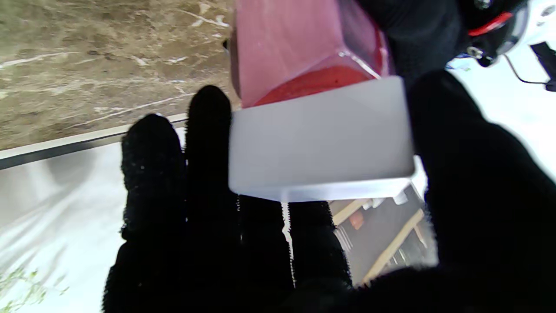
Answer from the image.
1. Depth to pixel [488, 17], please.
147 mm
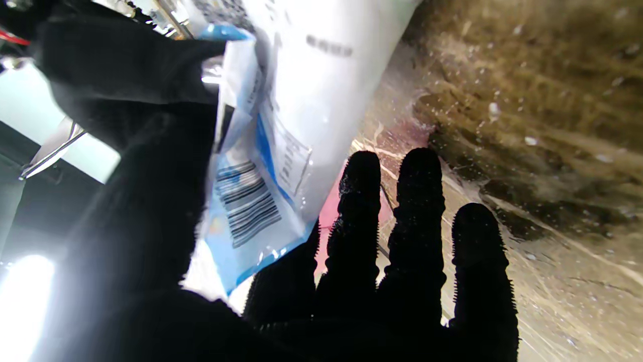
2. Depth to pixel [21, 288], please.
2110 mm
